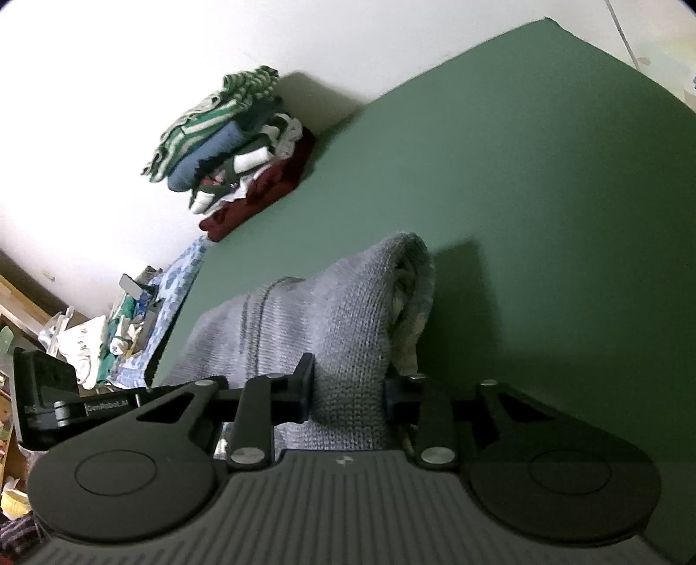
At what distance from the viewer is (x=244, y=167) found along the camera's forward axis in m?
0.496

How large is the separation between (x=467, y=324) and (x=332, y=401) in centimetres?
11.4

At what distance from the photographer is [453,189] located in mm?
268

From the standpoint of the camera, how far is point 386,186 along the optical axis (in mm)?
340

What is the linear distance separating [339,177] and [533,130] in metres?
0.265

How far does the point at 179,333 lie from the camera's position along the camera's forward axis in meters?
0.507

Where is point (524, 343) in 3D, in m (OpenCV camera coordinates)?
(0.098, 0.035, 0.157)

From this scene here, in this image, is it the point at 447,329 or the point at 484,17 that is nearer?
the point at 447,329

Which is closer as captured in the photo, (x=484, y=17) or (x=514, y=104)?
(x=514, y=104)

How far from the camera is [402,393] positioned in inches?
3.69

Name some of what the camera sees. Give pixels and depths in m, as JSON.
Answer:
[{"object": "sweater", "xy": [331, 313], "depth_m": 0.136}, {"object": "blue patterned cloth", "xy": [174, 287], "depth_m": 0.723}, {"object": "white wall", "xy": [109, 87], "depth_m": 0.529}]

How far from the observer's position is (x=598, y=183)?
0.558ft

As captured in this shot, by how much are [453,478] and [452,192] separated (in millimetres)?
257

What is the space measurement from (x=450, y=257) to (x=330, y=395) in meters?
0.155

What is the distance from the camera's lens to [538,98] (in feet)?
0.848

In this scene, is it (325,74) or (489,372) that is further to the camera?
(325,74)

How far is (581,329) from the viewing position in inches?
5.40

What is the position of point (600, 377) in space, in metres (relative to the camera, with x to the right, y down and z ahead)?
(0.125, 0.048, 0.117)
